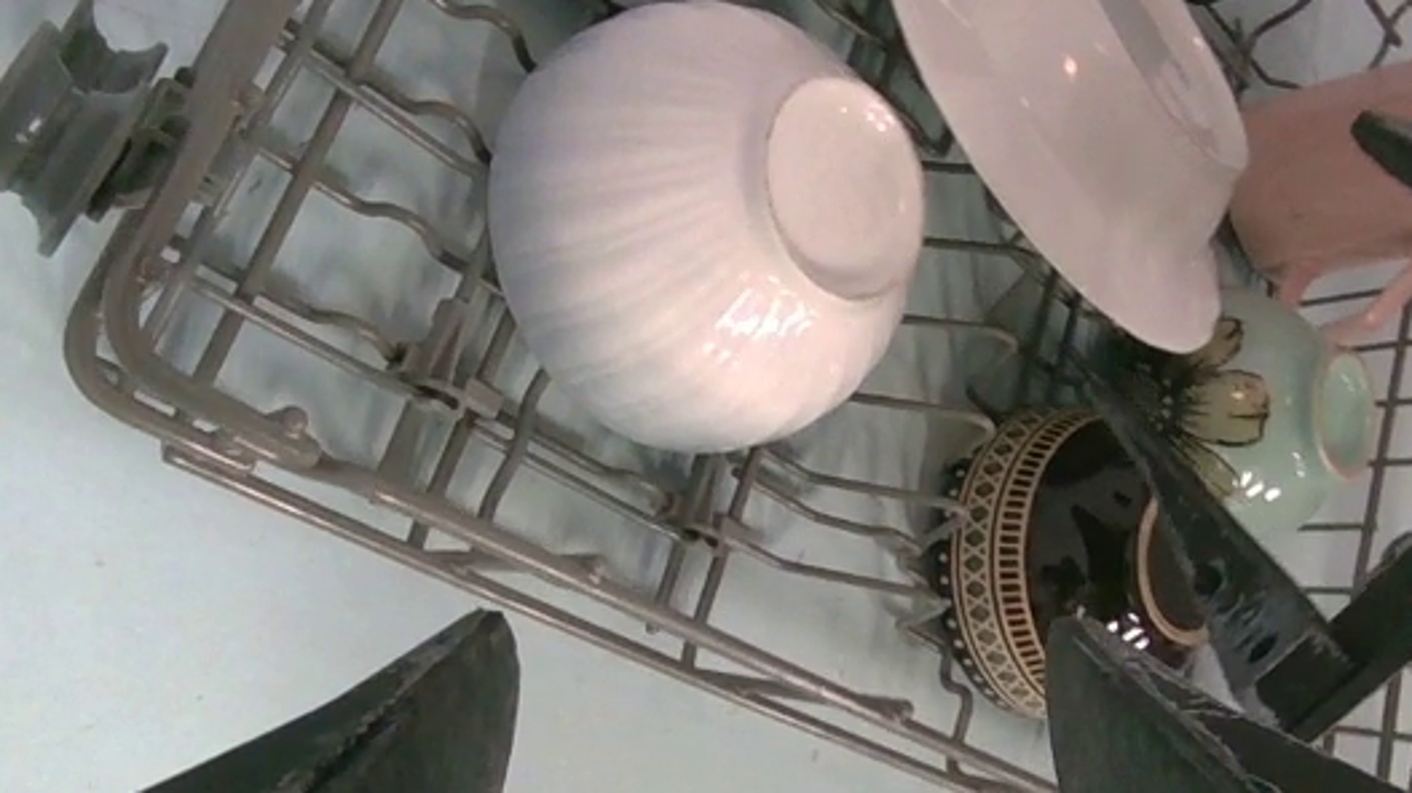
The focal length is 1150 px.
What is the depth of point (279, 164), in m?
0.256
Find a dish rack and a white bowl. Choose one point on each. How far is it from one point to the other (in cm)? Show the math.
Dish rack: pixel (288, 330), depth: about 25.1 cm
White bowl: pixel (708, 180), depth: about 25.1 cm
Offset in the image plane: about 9.8 cm
Depth offset = 25.1 - 25.1 = 0.0 cm
Distance = sqrt(offset in the image plane^2 + depth offset^2) = sqrt(9.8^2 + 0.0^2) = 9.8 cm
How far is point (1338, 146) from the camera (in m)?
0.465
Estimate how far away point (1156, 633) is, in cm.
35.9
